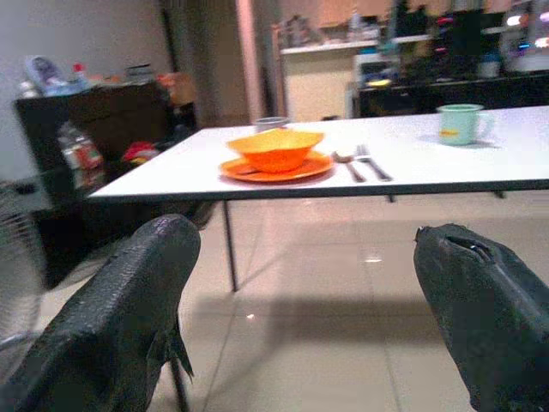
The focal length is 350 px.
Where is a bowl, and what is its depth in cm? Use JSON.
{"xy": [277, 150], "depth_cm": 65.9}
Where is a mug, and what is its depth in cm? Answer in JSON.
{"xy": [458, 118], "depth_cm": 78.1}
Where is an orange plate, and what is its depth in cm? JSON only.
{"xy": [317, 163], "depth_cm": 73.5}
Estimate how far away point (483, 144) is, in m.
0.793
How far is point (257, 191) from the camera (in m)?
0.667
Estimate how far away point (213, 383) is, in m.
0.967
